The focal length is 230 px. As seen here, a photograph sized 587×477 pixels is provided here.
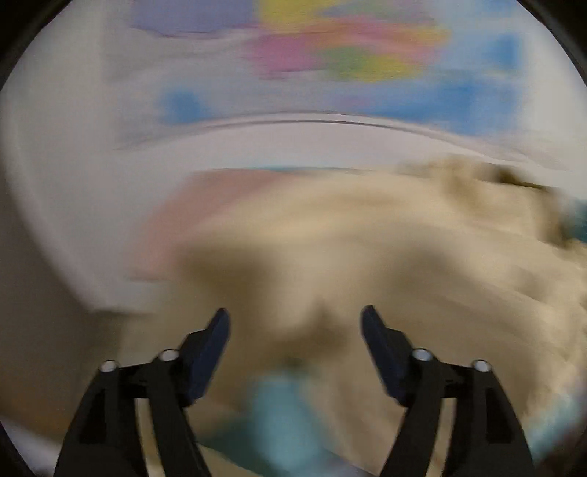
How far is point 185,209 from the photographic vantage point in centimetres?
36.3

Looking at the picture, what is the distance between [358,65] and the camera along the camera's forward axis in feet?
0.94

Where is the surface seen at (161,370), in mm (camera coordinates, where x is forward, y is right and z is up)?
(63, -47, -43)

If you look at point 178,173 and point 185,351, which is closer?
point 185,351

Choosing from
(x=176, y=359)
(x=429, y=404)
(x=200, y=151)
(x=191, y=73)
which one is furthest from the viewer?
(x=200, y=151)

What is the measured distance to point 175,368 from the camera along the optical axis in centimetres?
6.8

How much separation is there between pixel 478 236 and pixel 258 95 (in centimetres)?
47.2

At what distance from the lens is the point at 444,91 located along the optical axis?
0.29 m

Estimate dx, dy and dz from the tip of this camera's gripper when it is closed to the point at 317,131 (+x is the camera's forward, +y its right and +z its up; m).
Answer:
(0.253, 0.047, 0.261)

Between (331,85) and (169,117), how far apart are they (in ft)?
1.11

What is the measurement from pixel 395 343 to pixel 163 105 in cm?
54.2

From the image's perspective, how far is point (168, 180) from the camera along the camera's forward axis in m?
0.47

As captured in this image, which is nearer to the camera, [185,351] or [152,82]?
[185,351]

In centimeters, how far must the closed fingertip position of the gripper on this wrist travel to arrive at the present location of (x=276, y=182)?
28.8

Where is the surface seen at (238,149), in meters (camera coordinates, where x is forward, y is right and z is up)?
(0.416, -0.110, 0.206)

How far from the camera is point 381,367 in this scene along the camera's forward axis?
8.2cm

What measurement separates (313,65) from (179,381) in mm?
448

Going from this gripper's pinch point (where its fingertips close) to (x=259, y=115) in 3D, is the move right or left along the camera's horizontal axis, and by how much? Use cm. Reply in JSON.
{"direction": "left", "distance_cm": 6.3}

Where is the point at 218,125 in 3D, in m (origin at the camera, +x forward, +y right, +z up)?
(0.384, -0.150, 0.251)

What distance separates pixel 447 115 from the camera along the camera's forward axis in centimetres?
32.1

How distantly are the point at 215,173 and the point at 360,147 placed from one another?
301 millimetres

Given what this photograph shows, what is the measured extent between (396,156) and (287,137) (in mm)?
224

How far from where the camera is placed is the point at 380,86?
30.8 cm

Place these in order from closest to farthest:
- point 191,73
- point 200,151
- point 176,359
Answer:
point 176,359 → point 191,73 → point 200,151

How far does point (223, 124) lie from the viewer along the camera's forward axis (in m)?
0.38

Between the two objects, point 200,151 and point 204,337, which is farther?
point 200,151

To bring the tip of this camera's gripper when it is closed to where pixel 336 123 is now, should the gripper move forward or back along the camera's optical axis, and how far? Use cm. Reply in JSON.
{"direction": "forward", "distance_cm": 23.9}
